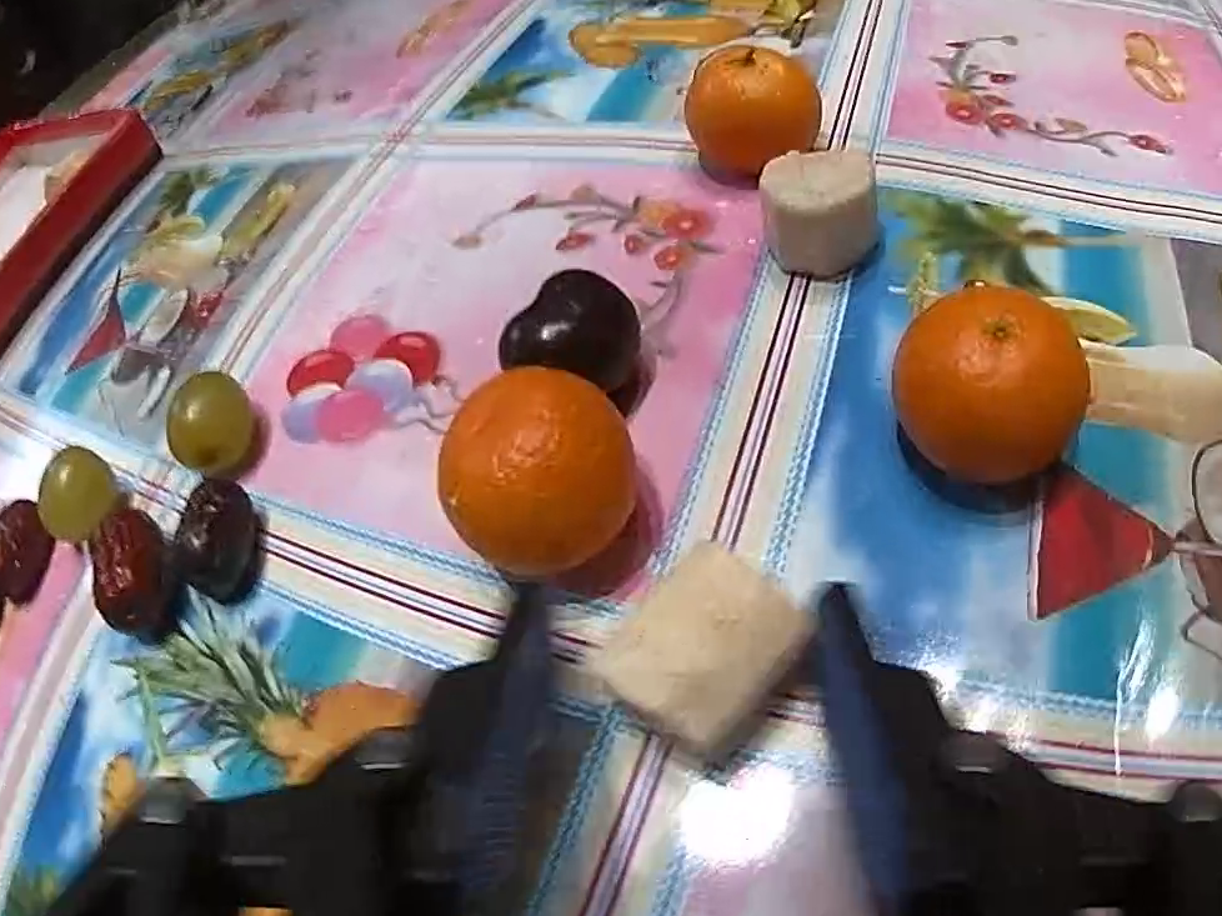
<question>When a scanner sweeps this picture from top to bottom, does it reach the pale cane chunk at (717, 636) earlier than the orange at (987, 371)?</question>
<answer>No</answer>
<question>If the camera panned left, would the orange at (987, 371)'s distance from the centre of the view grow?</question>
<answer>Yes</answer>
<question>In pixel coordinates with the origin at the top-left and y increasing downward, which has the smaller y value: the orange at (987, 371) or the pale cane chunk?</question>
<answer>The orange</answer>
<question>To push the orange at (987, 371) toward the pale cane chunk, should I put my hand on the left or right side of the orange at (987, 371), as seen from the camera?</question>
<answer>Right</answer>
